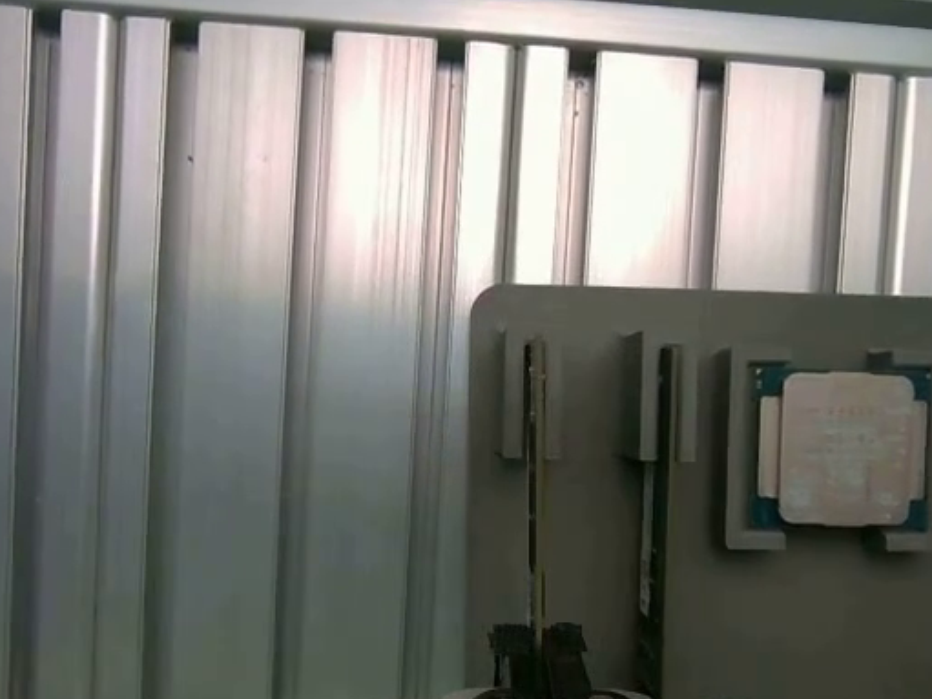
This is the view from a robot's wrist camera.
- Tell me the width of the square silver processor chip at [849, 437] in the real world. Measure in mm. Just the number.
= 40
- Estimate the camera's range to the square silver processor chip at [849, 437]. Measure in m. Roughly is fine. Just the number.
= 0.20
